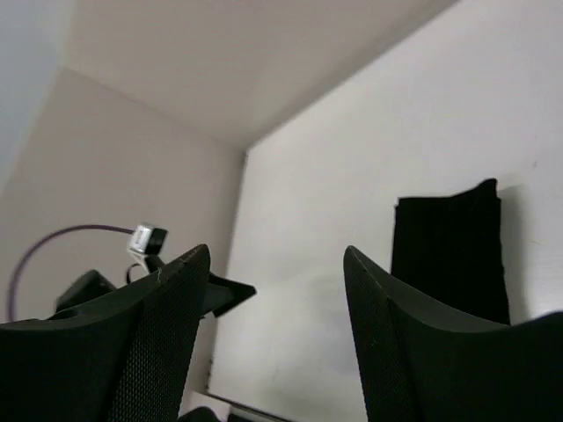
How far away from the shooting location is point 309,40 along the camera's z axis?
2.388 ft

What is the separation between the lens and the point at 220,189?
3.554 feet

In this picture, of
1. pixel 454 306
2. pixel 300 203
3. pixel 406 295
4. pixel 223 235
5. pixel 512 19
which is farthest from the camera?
pixel 223 235

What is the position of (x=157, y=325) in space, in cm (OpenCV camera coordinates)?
(-3.6, 3.2, 9.4)

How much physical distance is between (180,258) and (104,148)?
898 mm

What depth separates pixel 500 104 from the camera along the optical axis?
46.3cm

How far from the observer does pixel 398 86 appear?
633 mm

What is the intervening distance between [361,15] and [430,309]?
2.346ft

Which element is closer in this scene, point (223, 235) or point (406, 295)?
point (406, 295)

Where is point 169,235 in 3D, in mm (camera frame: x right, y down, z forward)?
(-328, 73, 940)

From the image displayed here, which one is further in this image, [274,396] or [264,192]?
[264,192]

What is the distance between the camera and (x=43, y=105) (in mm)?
824

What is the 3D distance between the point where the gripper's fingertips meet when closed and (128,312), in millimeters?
77

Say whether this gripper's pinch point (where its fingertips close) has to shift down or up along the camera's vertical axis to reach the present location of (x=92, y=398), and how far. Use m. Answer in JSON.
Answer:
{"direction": "down", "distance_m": 0.018}

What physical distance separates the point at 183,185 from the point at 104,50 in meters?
0.387

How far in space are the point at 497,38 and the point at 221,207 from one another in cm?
80.4

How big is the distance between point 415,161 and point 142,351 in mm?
532

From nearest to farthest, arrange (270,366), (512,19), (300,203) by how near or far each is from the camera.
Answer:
(512,19) → (270,366) → (300,203)

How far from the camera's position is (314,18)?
67.9cm

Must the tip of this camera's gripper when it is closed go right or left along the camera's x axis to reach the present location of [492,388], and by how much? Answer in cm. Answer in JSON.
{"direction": "right", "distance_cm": 3.4}

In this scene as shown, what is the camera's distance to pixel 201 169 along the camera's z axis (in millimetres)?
1059

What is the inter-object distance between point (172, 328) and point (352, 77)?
74.7cm

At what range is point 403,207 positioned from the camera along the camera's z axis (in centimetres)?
52.8

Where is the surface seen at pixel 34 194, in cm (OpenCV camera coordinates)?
(-57.3, -3.1, 76.8)

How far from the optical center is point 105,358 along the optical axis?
0.067 meters

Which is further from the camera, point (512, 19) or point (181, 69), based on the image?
point (181, 69)

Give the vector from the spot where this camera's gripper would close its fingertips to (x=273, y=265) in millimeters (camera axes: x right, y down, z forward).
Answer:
(-30, 109, 622)
